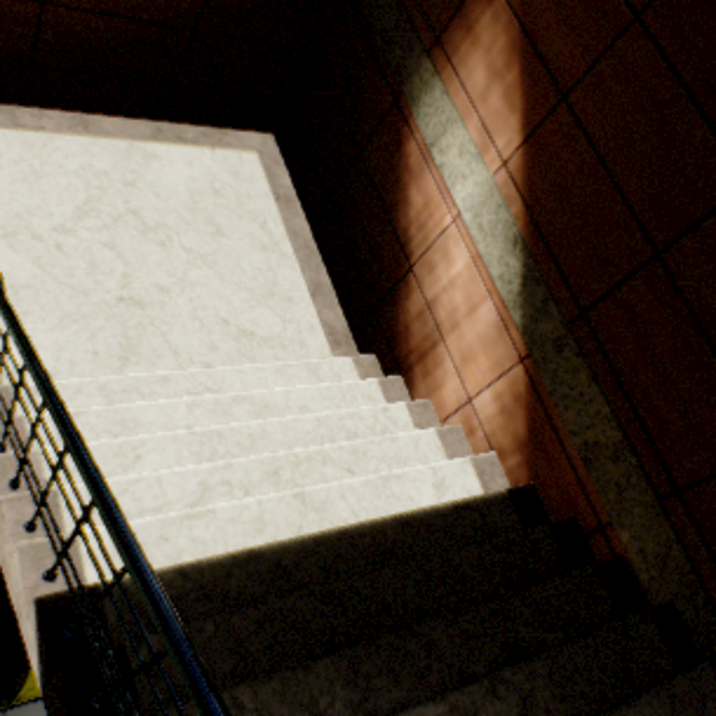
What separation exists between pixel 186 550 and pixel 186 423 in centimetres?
106

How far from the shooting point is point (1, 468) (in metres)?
3.42

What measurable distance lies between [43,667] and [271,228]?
3816 mm

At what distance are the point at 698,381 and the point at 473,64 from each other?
7.42 ft

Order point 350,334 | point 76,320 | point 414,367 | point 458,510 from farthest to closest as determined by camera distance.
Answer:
point 350,334 > point 414,367 > point 76,320 > point 458,510

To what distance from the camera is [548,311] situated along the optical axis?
410cm

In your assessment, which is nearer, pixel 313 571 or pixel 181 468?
pixel 313 571

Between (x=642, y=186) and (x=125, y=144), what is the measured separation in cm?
370

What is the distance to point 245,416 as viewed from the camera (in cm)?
443

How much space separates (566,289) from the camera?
13.2ft

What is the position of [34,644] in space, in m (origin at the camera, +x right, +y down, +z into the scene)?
(-1.25, 1.11, 2.82)

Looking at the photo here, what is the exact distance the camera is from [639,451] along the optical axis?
12.2 ft

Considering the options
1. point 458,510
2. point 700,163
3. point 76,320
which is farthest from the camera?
point 76,320

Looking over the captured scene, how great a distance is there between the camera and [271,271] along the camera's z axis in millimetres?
5604

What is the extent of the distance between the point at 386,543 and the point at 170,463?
3.89 ft

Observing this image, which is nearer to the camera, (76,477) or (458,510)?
(76,477)

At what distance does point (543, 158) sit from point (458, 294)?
0.98 metres

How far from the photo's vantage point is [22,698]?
4.32m

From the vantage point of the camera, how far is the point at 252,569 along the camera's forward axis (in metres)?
3.21

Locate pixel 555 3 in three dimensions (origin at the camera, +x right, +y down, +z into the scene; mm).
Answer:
(1016, -1830, 3976)

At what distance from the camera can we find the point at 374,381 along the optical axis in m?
5.06

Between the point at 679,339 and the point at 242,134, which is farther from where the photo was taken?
the point at 242,134

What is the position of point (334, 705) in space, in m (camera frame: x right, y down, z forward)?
(-0.09, 1.28, 2.72)
